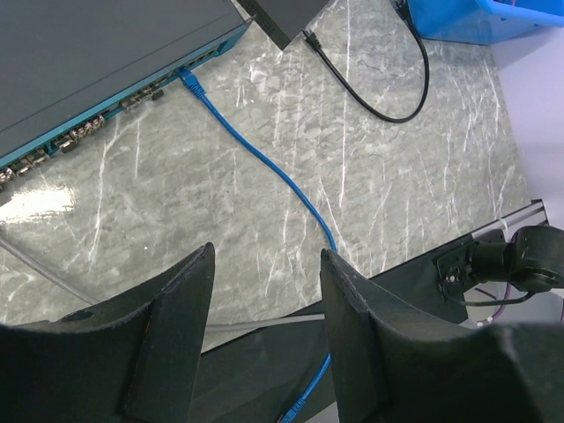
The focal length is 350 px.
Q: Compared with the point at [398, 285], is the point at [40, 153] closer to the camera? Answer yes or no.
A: Yes.
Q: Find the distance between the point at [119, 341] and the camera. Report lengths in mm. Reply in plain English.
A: The distance from the camera to the point at [119, 341] is 64 millimeters.
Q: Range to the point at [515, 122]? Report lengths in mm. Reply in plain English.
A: From the viewpoint of this photo, the point at [515, 122] is 721 millimeters away.
